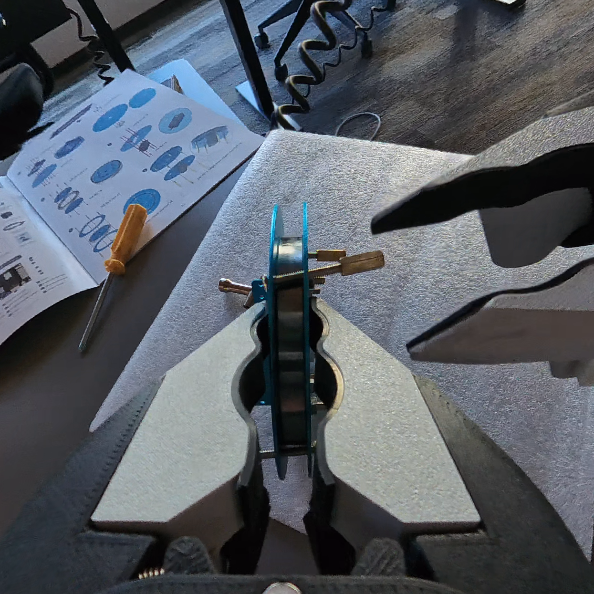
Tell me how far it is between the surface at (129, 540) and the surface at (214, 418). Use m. about 0.029 m
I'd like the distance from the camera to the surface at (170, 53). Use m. about 2.459 m
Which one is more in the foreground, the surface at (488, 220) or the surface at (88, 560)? the surface at (88, 560)
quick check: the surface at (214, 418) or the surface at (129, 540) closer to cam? the surface at (129, 540)
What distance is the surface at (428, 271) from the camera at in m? about 0.252 m
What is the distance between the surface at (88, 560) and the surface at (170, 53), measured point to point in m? about 2.900 m
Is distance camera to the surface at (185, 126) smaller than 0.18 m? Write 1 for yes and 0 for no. 0
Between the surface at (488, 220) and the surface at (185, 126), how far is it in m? about 0.377 m
